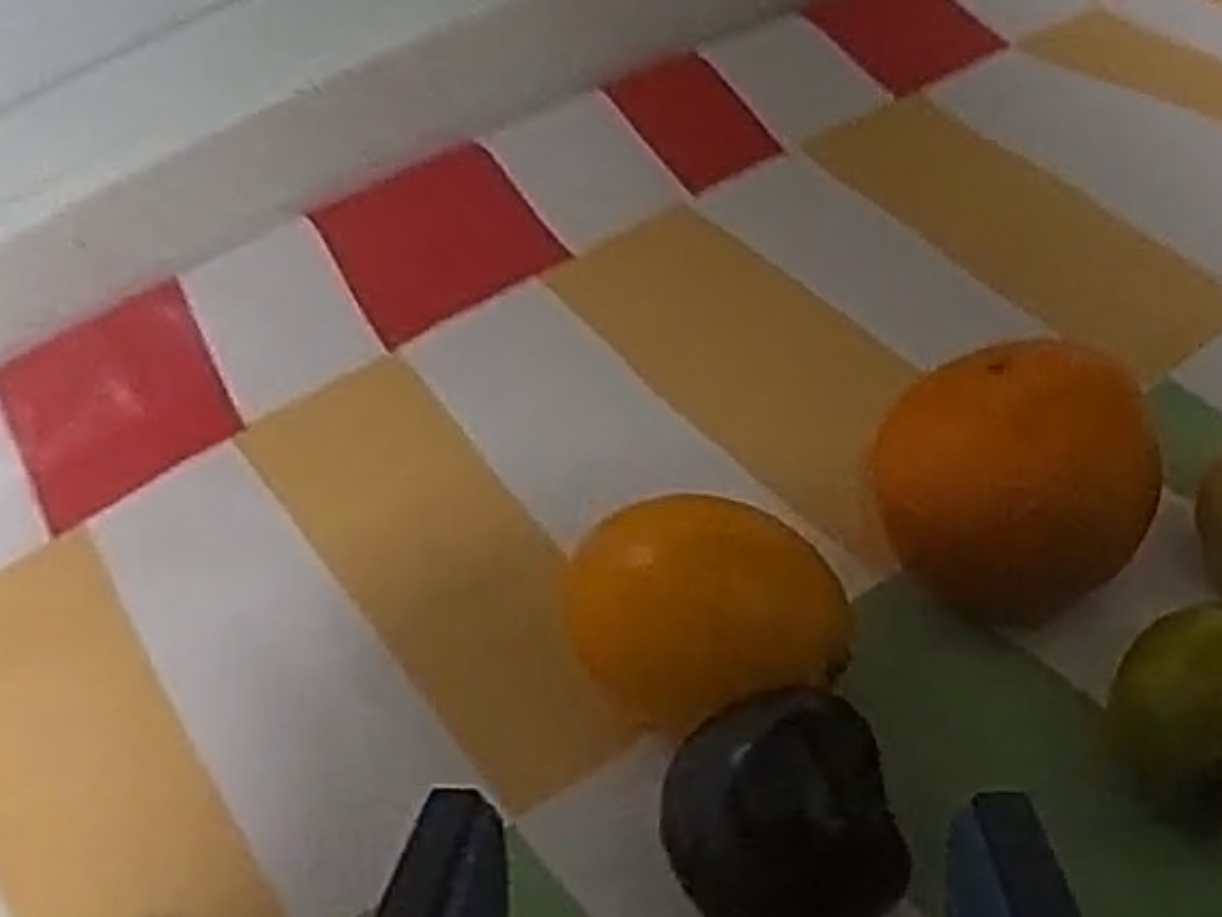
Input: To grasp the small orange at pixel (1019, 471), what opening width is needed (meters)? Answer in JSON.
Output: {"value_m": 0.041}
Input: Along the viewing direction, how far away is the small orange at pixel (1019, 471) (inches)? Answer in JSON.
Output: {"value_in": 6.8}
